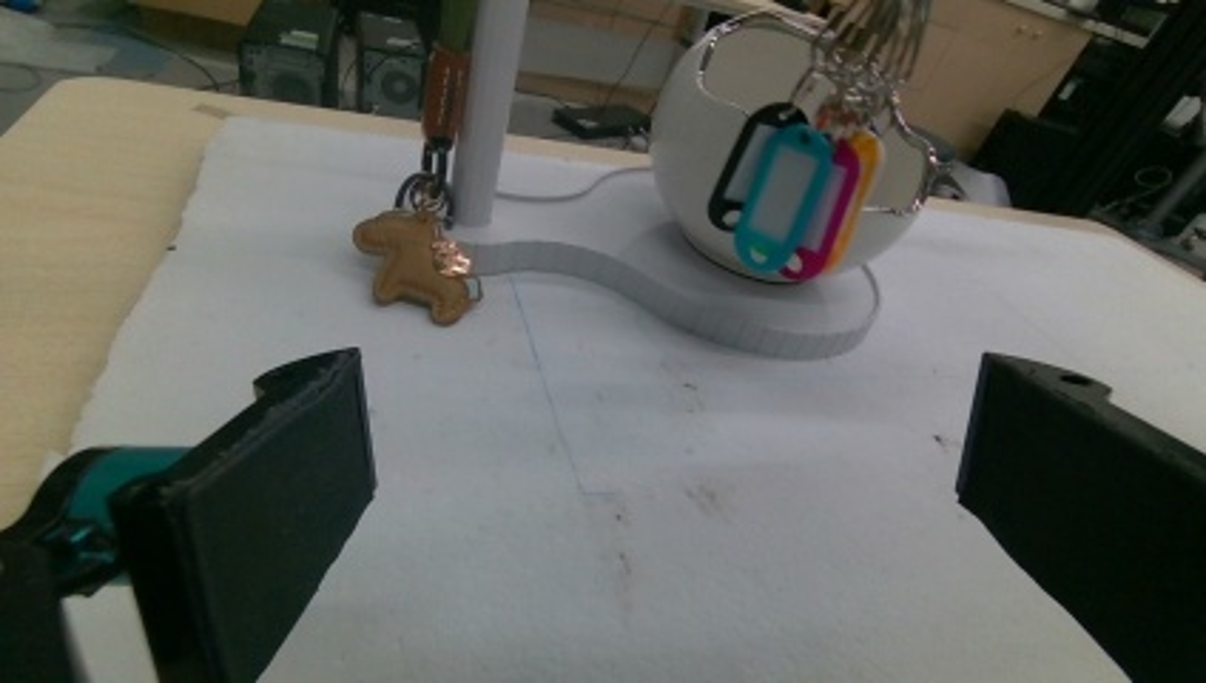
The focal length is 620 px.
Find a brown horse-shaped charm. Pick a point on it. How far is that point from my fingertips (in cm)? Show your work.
Where the fingertips would meet: pixel (655, 382), depth: about 11.4 cm
Brown horse-shaped charm: pixel (425, 266), depth: about 24.9 cm
Forward = object depth - fingertip depth = 24.9 - 11.4 = 13.5 cm
Right of the fingertips: about -8.1 cm
Down from the fingertips: about -3.8 cm
Distance = sqrt(forward^2 + right^2 + down^2) = sqrt(13.5^2 + (-8.1)^2 + (-3.8)^2) = 16.2 cm
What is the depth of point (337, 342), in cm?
21.8
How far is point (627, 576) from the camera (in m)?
0.18
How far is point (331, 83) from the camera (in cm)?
136.2
